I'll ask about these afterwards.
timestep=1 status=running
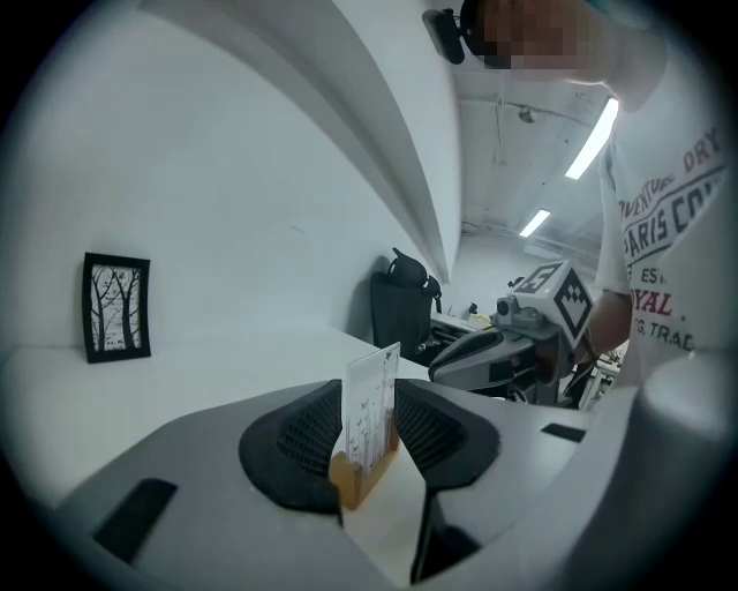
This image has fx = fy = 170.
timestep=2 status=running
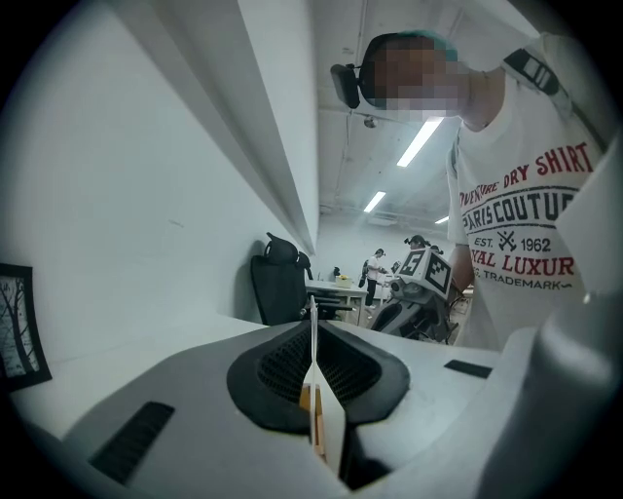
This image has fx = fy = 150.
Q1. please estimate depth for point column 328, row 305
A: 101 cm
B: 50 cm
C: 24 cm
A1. A

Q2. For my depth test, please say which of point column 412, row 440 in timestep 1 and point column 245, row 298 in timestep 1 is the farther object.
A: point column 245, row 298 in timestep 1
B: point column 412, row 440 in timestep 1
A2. A

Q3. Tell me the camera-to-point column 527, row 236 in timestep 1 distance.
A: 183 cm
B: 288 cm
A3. B

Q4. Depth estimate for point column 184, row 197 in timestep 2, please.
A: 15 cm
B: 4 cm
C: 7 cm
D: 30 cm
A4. D

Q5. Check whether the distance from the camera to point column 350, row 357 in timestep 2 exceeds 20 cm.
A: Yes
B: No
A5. B

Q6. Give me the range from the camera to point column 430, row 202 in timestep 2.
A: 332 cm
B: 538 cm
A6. A

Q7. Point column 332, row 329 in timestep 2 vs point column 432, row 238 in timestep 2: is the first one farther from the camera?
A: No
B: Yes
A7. A

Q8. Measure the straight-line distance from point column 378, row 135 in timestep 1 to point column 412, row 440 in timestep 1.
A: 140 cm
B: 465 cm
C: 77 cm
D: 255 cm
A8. C

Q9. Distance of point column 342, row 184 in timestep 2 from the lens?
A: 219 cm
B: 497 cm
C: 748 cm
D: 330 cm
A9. D

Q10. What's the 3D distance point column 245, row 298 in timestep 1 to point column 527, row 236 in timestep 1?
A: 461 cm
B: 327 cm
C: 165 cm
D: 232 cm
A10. A

